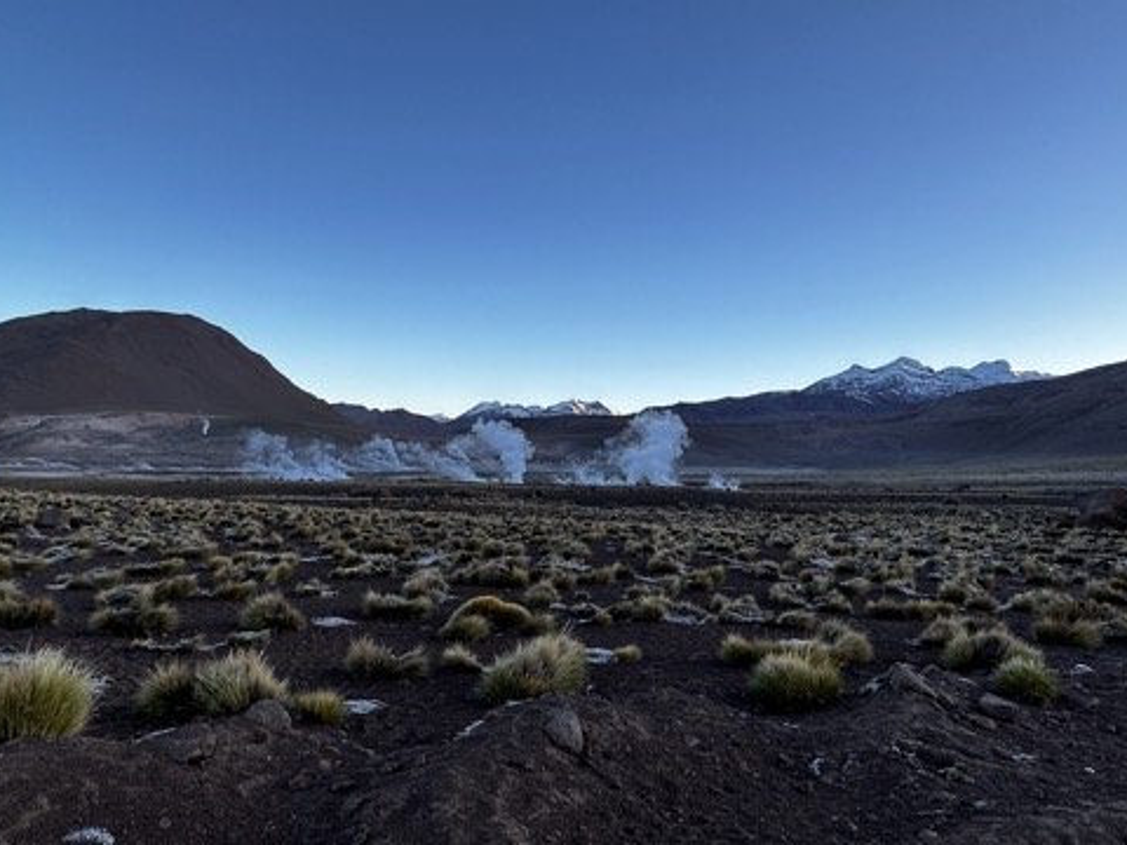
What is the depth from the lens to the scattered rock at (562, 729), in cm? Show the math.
Edges: (569, 708), (569, 754)
Real size across the line of sight ≈ 31.6 cm
Size in the image = 754 - 708 = 46 px
Focal length ≈ 960 px
Depth = focal length · real size / size in the image = 960 · 31.6 / 46 = 659.5 cm
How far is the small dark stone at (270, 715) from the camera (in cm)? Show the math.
Edges: (245, 711), (291, 727)
Real size across the line of sight ≈ 35.8 cm
Size in the image = √((291 - 245)² + (727 - 711)²) = 49 px
Depth = focal length · real size / size in the image = 960 · 35.8 / 49 = 701.4 cm
